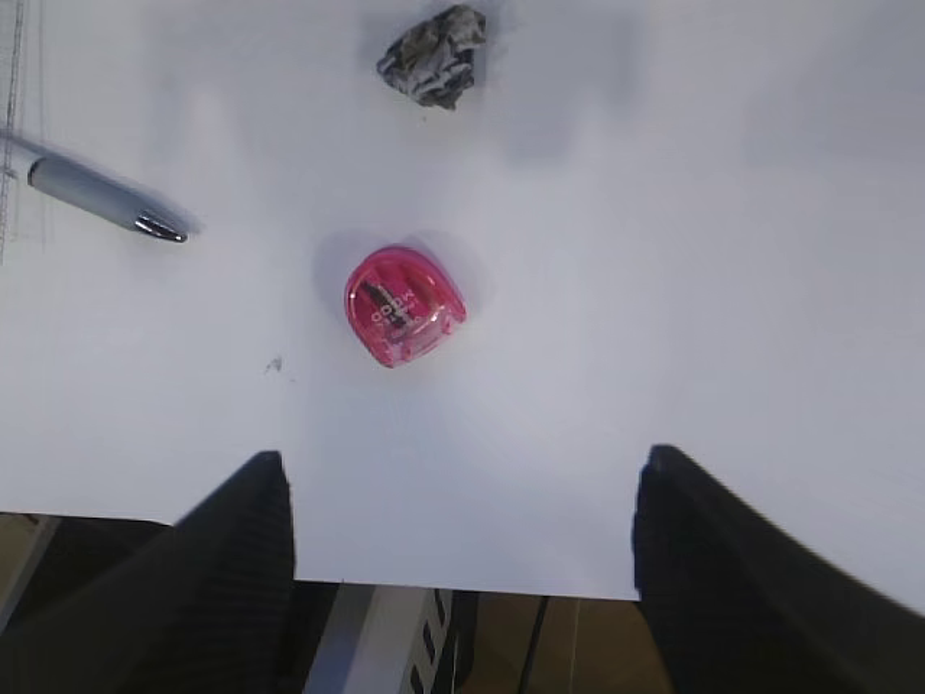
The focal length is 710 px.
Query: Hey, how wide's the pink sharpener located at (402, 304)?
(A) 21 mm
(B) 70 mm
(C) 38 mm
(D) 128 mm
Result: C
